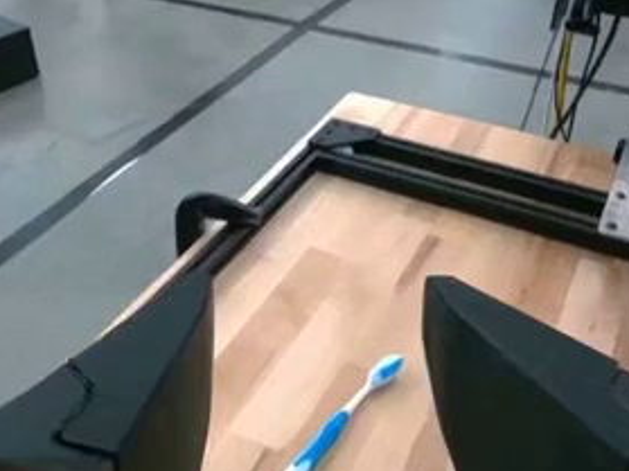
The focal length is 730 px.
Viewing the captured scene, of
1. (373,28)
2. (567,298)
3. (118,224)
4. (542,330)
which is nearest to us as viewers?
(542,330)

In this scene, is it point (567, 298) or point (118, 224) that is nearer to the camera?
point (567, 298)

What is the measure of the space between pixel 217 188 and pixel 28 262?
600 mm

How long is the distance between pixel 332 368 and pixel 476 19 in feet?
9.836

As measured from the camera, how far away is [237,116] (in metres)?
2.565

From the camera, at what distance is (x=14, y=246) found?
77.66 inches

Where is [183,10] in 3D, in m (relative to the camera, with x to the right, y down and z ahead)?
(-0.622, -1.068, 3.349)

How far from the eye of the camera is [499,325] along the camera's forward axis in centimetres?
9.0

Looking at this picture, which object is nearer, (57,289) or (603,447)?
(603,447)

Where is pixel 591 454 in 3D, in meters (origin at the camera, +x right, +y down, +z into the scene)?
(0.024, 0.019, 0.066)

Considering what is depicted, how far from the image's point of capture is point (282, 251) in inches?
26.51

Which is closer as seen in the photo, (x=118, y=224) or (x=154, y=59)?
(x=118, y=224)

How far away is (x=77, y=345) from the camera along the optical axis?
1.693 meters

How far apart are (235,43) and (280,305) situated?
2614mm

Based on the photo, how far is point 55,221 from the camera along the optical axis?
206.9 cm

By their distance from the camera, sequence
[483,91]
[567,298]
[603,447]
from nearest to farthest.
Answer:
[603,447] → [567,298] → [483,91]

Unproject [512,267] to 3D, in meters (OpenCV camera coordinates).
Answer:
(0.173, 0.027, 0.666)

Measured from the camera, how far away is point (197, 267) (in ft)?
2.094

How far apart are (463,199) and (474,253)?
6.8cm

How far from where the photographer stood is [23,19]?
3.227 m

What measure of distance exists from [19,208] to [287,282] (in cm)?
171.2

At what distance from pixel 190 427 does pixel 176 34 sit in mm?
3214

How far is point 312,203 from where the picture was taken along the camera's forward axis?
732 millimetres
